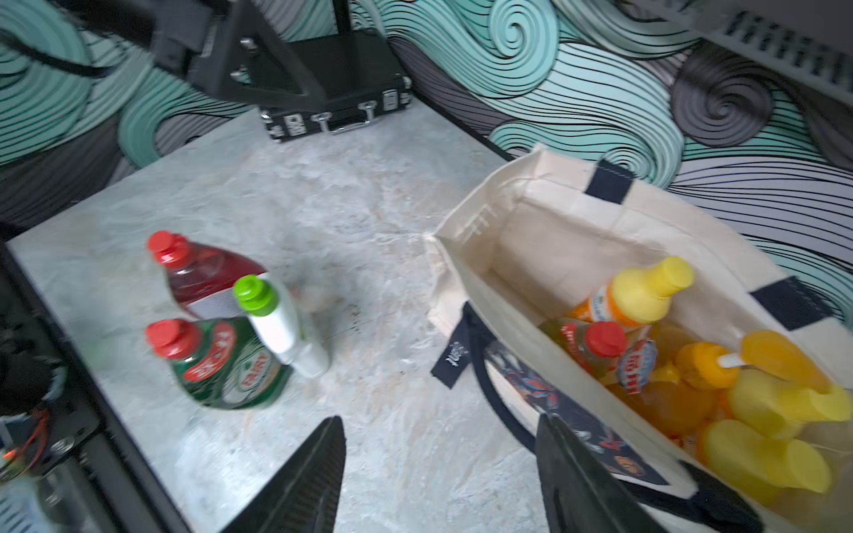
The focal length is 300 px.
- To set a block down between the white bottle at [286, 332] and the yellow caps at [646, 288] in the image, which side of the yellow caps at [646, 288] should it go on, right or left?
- left
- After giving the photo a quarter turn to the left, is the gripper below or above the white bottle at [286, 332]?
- above
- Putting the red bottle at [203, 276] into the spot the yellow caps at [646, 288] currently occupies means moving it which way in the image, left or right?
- right
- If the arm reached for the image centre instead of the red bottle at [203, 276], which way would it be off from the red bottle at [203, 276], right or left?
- right
